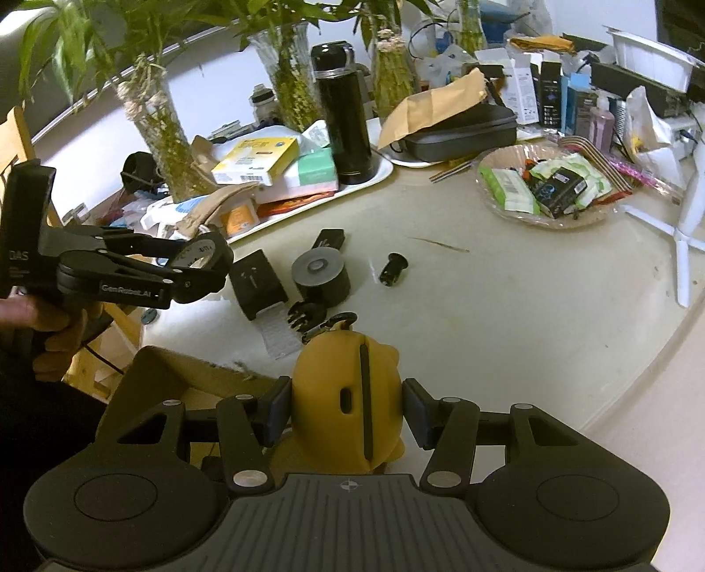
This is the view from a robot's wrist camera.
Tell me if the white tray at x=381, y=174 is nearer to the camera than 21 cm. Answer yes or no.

no

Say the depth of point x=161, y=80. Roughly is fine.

about 27 cm

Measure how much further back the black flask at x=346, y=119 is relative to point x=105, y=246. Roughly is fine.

about 24 cm

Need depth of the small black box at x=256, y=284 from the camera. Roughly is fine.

about 36 cm

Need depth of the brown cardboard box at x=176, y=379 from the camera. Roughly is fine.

about 30 cm

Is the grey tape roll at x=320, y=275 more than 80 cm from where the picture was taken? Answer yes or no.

no

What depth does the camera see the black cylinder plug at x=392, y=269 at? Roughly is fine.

about 35 cm

